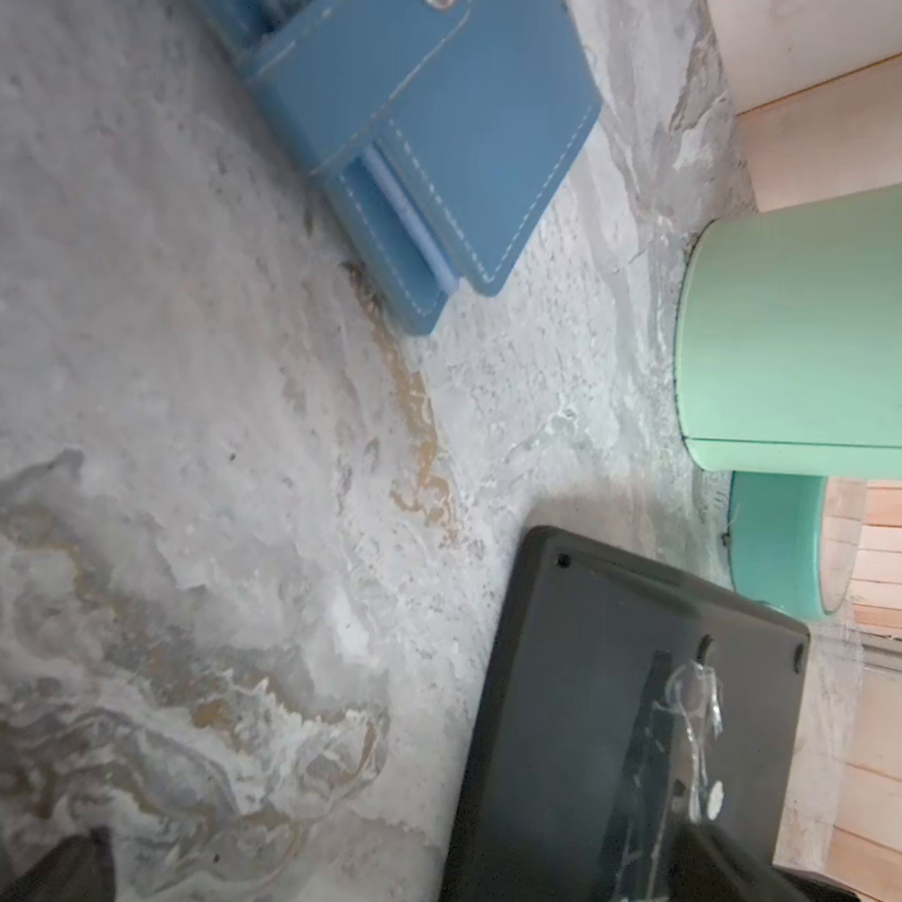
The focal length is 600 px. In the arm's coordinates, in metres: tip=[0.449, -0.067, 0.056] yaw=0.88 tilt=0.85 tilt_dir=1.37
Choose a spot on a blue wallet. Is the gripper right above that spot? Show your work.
Blue wallet: at (415, 75)
Where the gripper would land: (256, 760)
Error right in the picture ≈ 0.024 m
Error up in the picture ≈ 0.123 m
Picture right, in the arm's axes = (cos(yaw), sin(yaw)) = (cos(0.88), sin(0.88)) = (0.637, 0.771)
Picture up, in the arm's axes = (-sin(yaw), cos(yaw)) = (-0.771, 0.637)
Move = error right × picture right + error up × picture up = 0.024 × (0.637, 0.771) + 0.123 × (-0.771, 0.637) = (-0.080, 0.097) m
New position = tip + move = (0.449, -0.067) + (-0.080, 0.097) = (0.369, 0.030) m
Distance to move = √((-0.080)² + 0.097²) = 0.126 m
Lined up (within 0.02 m)? 0.126 ≥ 0.02, so no
